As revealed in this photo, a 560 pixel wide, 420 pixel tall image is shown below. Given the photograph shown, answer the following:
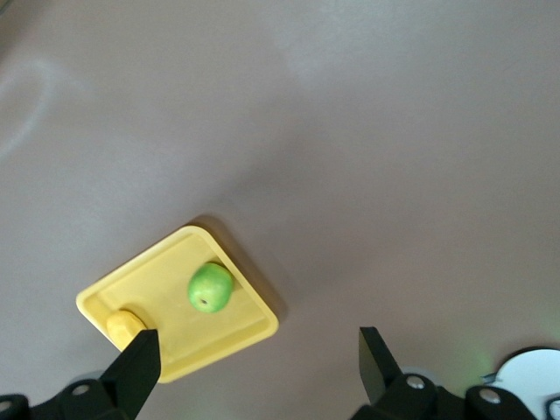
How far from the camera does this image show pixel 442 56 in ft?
1.501

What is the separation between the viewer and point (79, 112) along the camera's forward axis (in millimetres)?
535

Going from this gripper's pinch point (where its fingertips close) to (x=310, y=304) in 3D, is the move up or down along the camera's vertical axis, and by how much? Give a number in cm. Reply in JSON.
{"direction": "down", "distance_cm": 11.7}

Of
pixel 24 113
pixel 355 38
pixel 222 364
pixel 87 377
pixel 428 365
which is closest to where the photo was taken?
pixel 355 38

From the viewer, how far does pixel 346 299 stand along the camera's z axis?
2.054 ft

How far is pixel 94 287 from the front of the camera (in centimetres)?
63.9

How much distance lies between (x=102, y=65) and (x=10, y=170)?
267 mm

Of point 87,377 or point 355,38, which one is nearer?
point 355,38

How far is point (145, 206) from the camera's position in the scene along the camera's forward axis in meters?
0.589

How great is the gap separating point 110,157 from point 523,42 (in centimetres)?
62.9

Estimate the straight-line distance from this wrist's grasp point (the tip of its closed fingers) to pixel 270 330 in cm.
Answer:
49.9

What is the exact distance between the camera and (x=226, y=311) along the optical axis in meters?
0.662

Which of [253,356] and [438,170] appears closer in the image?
[438,170]

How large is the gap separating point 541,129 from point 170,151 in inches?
21.94

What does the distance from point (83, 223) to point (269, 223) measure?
1.126 feet

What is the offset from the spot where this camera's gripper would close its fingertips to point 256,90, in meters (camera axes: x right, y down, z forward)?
(-0.026, -0.238, 0.334)

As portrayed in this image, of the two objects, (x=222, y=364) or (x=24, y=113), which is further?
(x=222, y=364)

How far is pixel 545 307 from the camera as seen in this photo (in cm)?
59.4

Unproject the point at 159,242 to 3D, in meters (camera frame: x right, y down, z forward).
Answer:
(-0.212, 0.054, 0.585)

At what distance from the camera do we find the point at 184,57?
1.603 feet

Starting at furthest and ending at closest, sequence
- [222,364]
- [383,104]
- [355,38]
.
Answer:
[222,364], [383,104], [355,38]

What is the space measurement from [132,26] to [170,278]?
0.425m

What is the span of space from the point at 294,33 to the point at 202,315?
528 mm

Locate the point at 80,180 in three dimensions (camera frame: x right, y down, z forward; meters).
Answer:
(-0.348, -0.053, 0.582)

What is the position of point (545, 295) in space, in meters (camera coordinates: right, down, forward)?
(0.459, 0.146, 0.585)

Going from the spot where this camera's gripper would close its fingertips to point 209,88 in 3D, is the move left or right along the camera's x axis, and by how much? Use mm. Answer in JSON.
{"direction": "left", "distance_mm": 97}

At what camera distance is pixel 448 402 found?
0.332 ft
